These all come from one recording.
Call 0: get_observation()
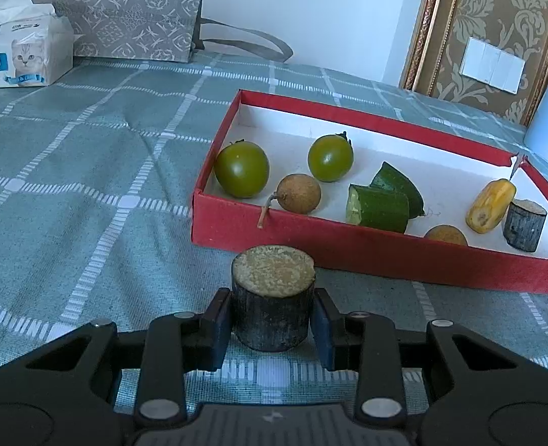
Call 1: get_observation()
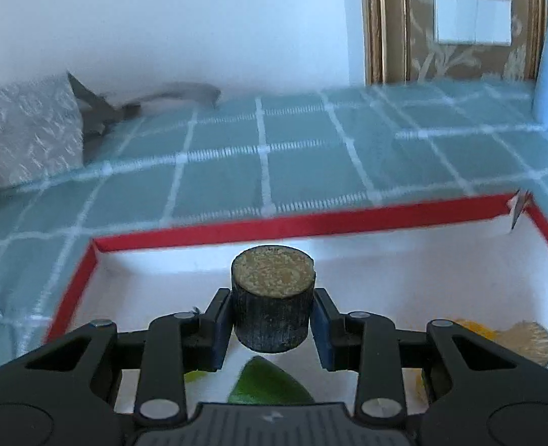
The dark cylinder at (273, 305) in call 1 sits 130 millimetres from the camera.
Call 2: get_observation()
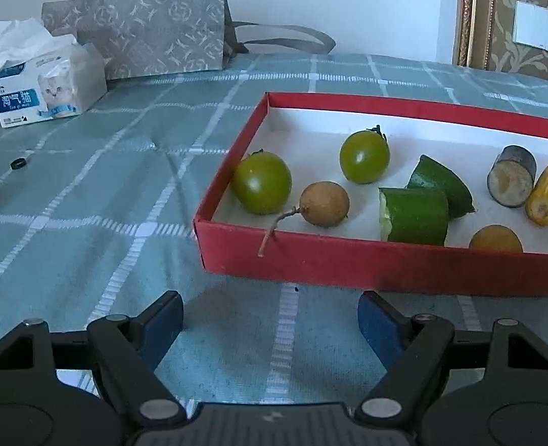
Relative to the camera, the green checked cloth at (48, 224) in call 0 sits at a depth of 192 millimetres.
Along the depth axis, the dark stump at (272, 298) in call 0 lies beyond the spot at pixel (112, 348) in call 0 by 46 millimetres.
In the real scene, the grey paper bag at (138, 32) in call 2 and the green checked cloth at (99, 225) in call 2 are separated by 360 millimetres, point to point.
